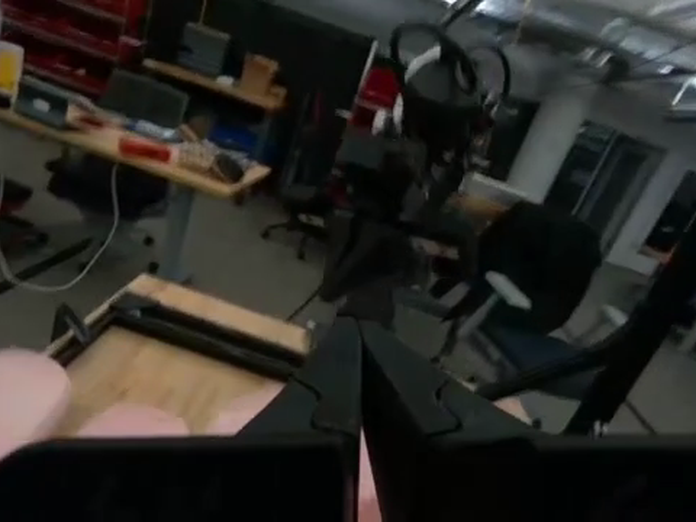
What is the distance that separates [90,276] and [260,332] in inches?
77.40

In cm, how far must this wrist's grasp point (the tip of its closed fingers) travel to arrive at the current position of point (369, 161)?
29.0

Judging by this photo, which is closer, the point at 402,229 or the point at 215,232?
the point at 402,229

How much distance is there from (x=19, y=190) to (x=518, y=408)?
2.46 meters

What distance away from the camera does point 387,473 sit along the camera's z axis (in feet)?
0.26

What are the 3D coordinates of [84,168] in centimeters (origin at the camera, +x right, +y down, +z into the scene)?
(-134.7, -47.1, 230.4)

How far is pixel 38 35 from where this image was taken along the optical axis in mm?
3850

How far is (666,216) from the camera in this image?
5.16 m

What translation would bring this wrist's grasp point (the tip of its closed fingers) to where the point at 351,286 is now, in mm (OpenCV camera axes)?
(0, 1, 283)

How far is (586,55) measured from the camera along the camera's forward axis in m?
4.85

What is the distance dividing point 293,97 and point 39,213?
2.49 metres

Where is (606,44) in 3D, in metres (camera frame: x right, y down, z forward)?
(2.387, -2.009, 4.515)

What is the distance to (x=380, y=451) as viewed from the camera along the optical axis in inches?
3.29

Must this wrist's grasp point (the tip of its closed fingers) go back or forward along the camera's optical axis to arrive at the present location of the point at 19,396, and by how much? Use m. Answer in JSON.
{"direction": "forward", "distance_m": 0.170}

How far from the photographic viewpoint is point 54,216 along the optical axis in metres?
2.73

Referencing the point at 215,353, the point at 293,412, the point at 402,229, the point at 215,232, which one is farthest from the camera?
the point at 215,232

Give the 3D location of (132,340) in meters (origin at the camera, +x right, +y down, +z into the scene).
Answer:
(-0.315, 0.116, 0.663)

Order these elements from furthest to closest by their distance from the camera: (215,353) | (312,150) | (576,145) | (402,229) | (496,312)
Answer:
1. (576,145)
2. (312,150)
3. (496,312)
4. (215,353)
5. (402,229)

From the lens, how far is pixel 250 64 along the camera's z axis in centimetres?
433.9

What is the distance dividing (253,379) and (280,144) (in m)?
3.98

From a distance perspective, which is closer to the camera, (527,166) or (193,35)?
(193,35)

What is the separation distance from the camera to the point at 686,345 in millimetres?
4615

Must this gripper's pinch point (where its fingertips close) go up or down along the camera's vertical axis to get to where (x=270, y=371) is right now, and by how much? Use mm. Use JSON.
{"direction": "down", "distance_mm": 149}

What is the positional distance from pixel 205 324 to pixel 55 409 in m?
0.47

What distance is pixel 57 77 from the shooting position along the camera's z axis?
392.4 cm

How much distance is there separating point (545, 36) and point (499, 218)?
3.32m
